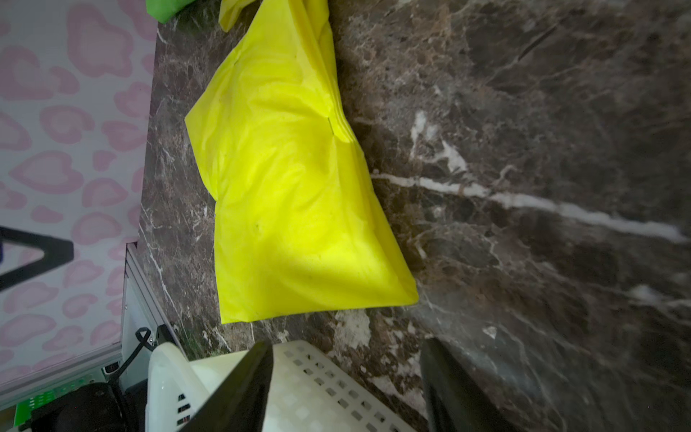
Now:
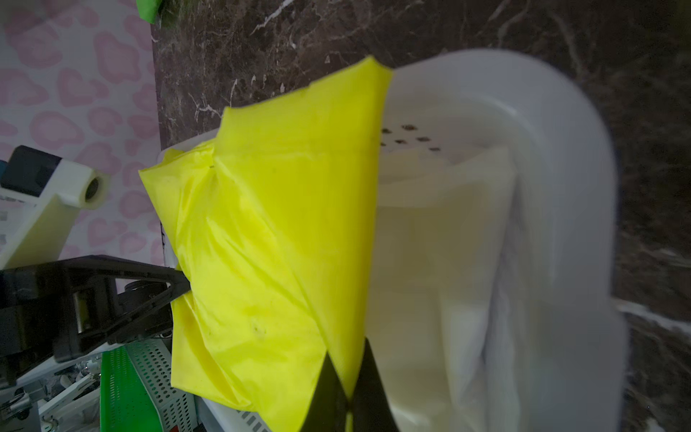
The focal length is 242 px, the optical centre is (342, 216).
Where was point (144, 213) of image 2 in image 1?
[106, 239]
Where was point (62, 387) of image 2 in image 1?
out of view
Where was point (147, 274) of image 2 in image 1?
moved
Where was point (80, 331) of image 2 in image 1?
moved
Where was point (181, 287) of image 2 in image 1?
moved
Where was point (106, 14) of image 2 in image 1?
out of view
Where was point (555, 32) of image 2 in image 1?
out of view
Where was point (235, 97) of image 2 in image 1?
hidden
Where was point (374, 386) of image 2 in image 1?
on the gripper
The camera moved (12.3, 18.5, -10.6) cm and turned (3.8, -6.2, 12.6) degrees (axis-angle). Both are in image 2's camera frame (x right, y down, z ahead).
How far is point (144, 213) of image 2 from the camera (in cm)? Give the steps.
Match in image 1: (106, 239)
Lens distortion: small
Corrected for the turn = (106, 239) rotated by (-3.8, 6.2, -12.6) degrees = (161, 297)
Disparity in y = 297 - 213 = 84 px
Pixels from centre = 297 - 216 = 81 px
Depth = (focal length * move down - pixels from centre * move ahead) / disparity = (242 * 18.5 - 81 * (-10.6)) / 84 = (4477 - (-858.6)) / 84 = 5335.6 / 84 = 63.5 cm
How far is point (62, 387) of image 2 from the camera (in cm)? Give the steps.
Match in image 1: out of view, so can't triangulate
Depth ≈ 93.9 cm
